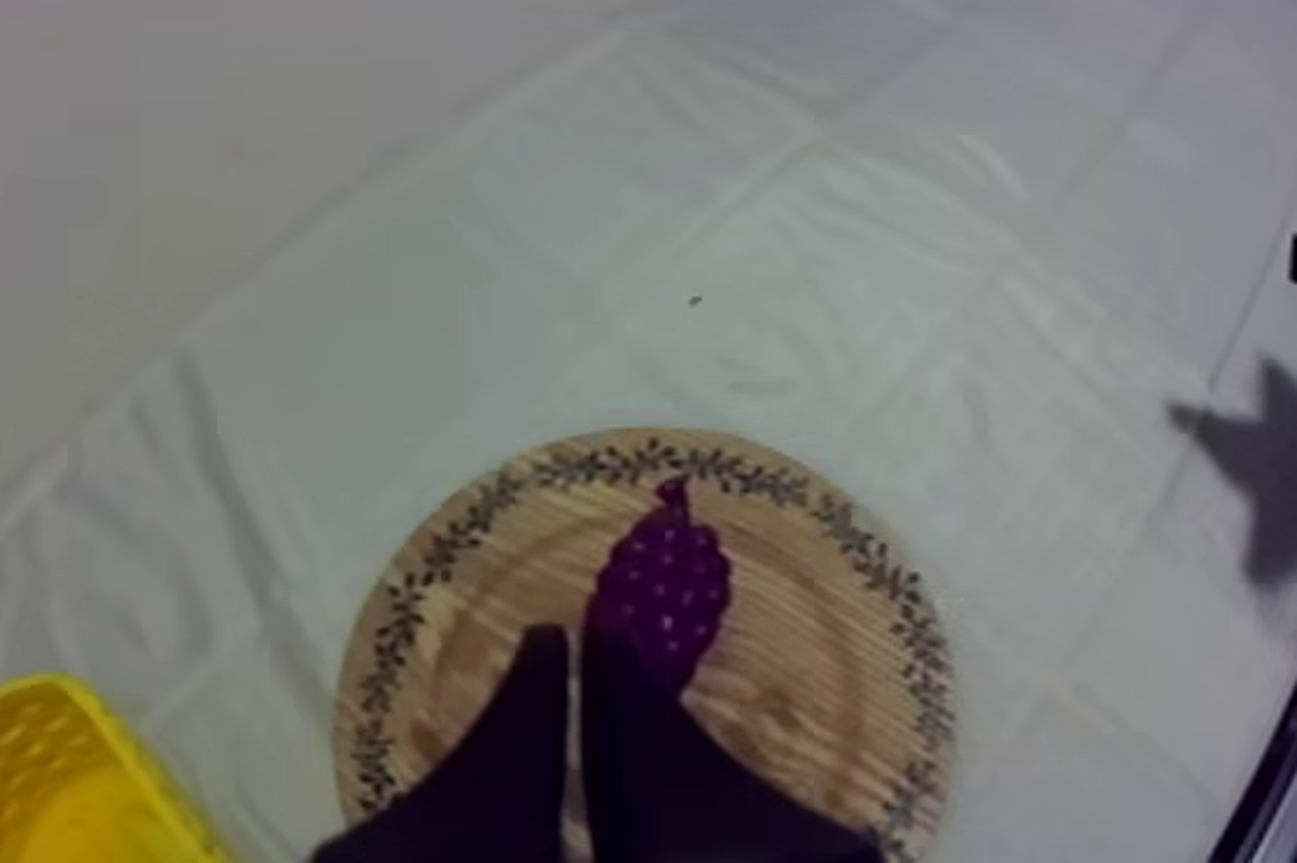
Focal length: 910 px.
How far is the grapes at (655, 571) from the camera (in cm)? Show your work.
True size ≈ 6.9 cm
Edges: (613, 545), (724, 615)
Size in pixels = √((724 − 613)² + (615 − 545)²) = 131 px
Depth = focal length × true size ÷ size in pixels = 910 × 6.9 ÷ 131 = 47.9 cm
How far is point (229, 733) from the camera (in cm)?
49.0
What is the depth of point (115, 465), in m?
0.604
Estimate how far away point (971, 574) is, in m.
0.457
